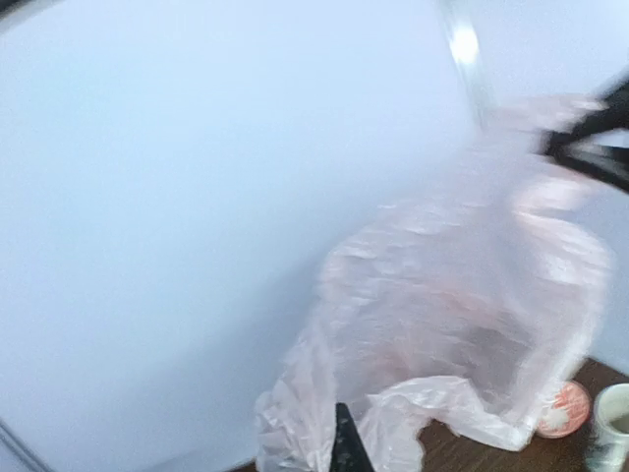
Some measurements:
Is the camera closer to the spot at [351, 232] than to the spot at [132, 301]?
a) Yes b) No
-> b
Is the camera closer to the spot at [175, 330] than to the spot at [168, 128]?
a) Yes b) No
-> b
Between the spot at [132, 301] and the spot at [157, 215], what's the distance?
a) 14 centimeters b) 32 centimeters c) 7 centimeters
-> a
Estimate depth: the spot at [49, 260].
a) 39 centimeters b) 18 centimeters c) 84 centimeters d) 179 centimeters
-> a
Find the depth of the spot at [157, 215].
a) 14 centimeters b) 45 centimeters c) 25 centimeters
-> b
